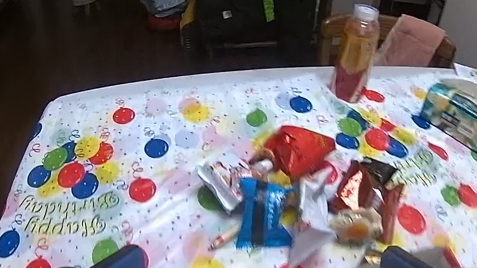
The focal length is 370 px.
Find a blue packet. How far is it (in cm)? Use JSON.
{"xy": [263, 217], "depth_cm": 42.8}
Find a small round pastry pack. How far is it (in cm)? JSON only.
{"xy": [356, 230], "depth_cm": 43.1}
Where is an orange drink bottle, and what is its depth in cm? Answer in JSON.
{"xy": [356, 54], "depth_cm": 62.2}
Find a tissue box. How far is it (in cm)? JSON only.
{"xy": [464, 117], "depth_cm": 59.9}
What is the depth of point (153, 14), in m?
2.49
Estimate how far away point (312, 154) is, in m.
0.51
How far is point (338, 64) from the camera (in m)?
0.66
